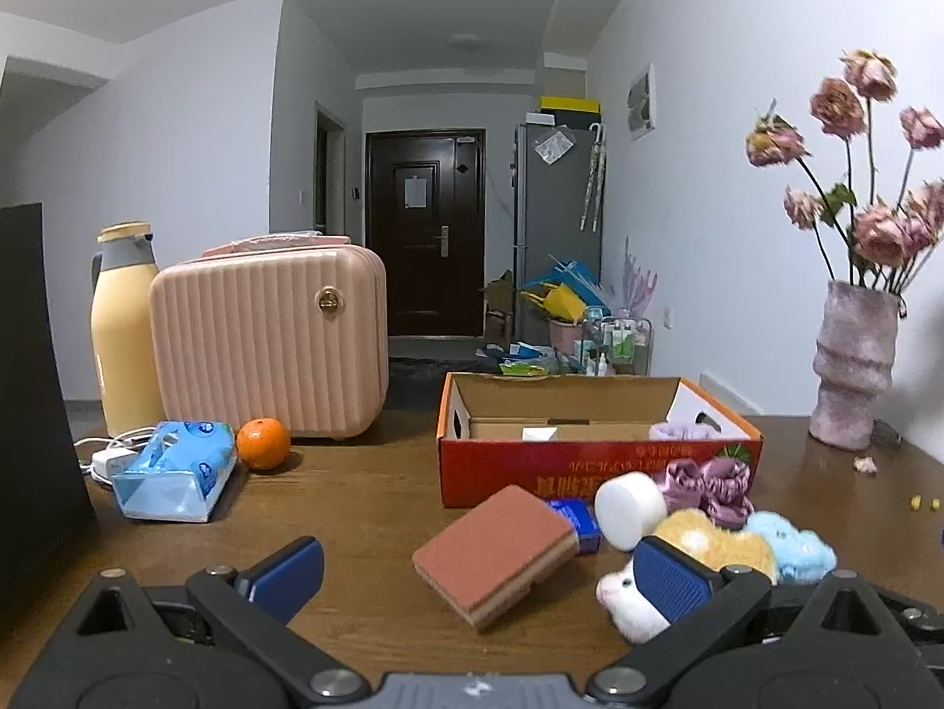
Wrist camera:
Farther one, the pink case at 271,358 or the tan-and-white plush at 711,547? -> The pink case.
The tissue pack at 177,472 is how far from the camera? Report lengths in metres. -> 0.388 metres.
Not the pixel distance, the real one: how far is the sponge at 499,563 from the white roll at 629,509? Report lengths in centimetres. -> 12.4 centimetres.
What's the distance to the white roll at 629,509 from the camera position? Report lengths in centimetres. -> 37.3 centimetres.
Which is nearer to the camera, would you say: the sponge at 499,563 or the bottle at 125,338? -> The sponge.
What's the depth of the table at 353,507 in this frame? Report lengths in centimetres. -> 45.2 centimetres.
